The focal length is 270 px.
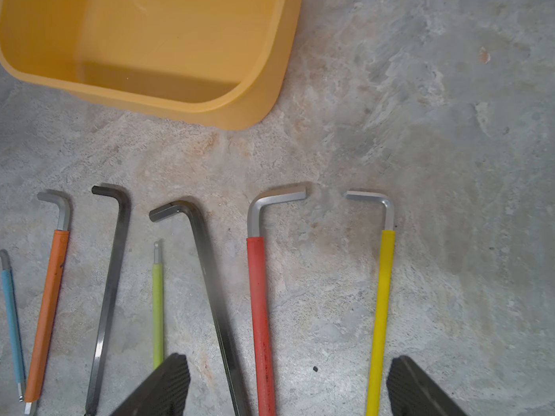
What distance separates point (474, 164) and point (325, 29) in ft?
0.509

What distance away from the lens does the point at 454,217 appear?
188 mm

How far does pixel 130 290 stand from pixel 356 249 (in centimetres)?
21.3

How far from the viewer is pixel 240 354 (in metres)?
0.224

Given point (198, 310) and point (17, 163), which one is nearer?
point (198, 310)

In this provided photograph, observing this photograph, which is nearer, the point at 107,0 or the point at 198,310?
the point at 198,310

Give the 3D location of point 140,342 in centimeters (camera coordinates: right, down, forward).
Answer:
(-12.6, 11.7, 25.1)

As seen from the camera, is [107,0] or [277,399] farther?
[107,0]

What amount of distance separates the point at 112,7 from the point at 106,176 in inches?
6.47

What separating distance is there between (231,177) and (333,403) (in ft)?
0.619

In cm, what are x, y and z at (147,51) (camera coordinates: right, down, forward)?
(-12.7, -14.4, 27.1)

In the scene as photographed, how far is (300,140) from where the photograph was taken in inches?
8.82

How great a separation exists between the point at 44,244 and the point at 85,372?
0.431 feet

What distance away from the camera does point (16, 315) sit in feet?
0.968

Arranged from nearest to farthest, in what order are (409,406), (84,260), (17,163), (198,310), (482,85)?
(409,406) → (482,85) → (198,310) → (84,260) → (17,163)

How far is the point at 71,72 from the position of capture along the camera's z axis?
0.924 feet

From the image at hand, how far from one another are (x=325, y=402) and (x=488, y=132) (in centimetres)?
22.4

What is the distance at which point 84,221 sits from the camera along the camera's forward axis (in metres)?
0.281

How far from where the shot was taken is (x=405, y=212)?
0.648 ft

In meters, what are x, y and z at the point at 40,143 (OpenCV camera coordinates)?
(-0.260, -0.067, 0.307)

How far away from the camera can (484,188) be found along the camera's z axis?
0.605ft

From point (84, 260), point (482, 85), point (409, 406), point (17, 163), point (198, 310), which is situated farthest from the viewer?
point (17, 163)

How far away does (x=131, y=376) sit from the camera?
0.251 m
